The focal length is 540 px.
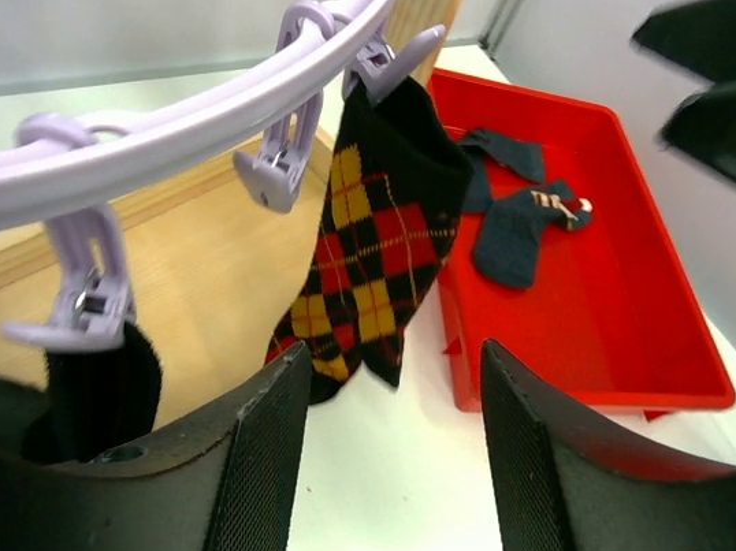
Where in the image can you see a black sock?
(95, 393)

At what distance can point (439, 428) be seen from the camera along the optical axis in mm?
492

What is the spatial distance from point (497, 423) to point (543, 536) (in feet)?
0.131

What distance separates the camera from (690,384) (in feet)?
1.774

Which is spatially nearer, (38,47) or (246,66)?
(38,47)

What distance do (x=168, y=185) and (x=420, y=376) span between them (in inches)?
11.85

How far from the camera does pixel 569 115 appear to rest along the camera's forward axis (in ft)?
2.376

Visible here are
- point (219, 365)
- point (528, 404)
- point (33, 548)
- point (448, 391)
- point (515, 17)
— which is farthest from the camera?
point (515, 17)

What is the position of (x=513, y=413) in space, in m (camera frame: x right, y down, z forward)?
(0.028, 0.027, 0.102)

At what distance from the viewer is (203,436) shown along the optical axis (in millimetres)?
84

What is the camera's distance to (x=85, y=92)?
1.977 feet

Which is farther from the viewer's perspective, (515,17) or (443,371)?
(515,17)

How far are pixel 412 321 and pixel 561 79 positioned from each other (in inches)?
20.53

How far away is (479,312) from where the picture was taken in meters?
0.572

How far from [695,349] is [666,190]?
0.284 m

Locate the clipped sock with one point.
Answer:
(375,242)

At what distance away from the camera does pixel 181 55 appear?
2.202ft

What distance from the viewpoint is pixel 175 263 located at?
511mm

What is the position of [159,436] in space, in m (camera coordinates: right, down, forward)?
(-0.033, 0.026, 0.086)
